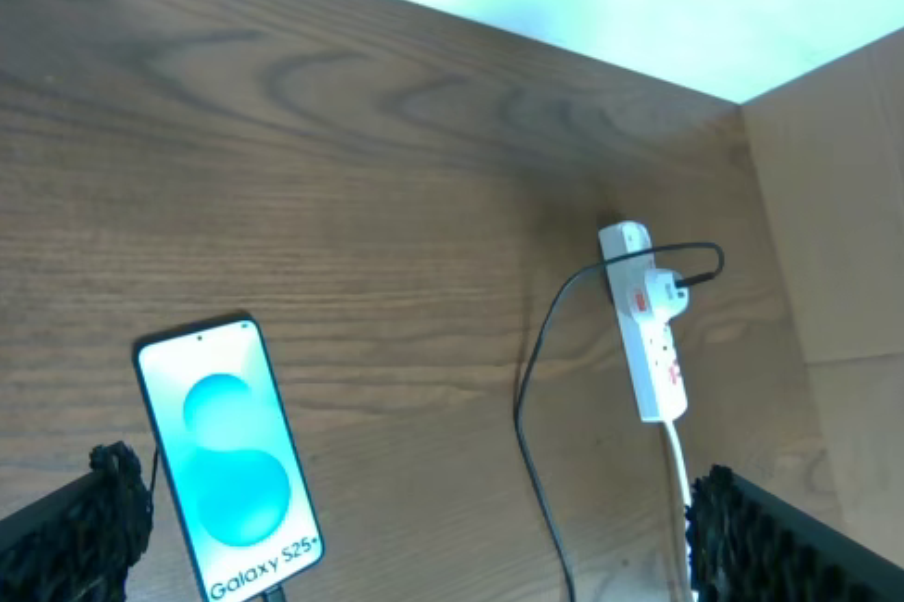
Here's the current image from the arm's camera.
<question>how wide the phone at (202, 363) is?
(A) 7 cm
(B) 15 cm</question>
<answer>(A)</answer>
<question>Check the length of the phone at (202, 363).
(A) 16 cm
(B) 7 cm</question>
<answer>(A)</answer>
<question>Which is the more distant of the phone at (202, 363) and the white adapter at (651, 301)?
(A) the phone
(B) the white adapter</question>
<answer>(B)</answer>
